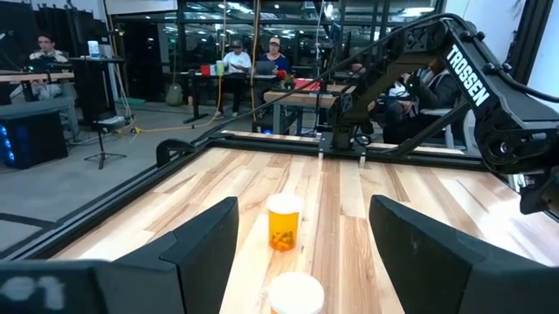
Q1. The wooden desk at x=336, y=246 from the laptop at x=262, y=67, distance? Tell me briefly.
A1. Just about 3311 millimetres.

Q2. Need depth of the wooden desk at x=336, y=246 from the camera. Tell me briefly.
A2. Roughly 401 millimetres from the viewpoint.

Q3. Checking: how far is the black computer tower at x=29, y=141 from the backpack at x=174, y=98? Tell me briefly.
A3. It comes to 2011 millimetres.

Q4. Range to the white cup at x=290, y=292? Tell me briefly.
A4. 229 millimetres from the camera.

